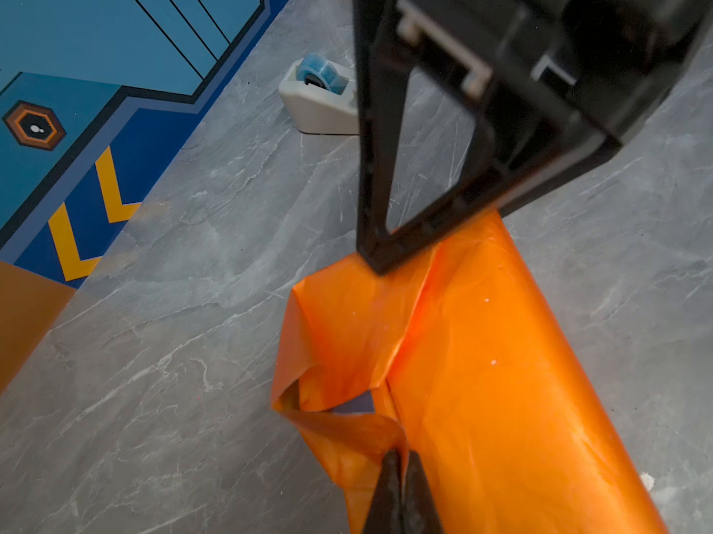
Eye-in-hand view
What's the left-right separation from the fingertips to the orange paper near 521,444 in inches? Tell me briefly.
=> Best guess: 1.4 inches right.
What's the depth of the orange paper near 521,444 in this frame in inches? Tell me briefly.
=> About 3.9 inches.
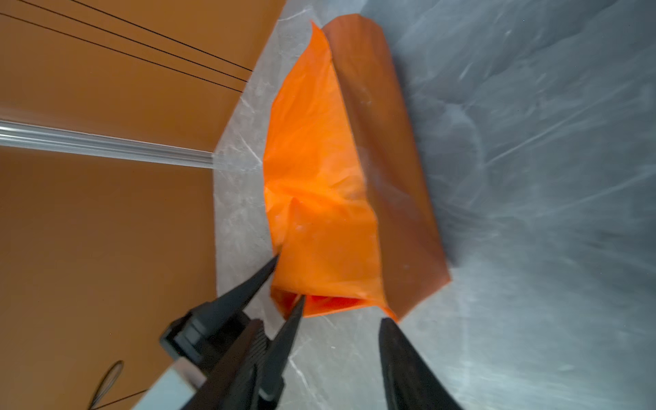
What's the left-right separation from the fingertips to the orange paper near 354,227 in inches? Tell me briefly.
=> Best guess: 0.9 inches right.
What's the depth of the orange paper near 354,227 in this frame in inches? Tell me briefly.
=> About 5.5 inches.
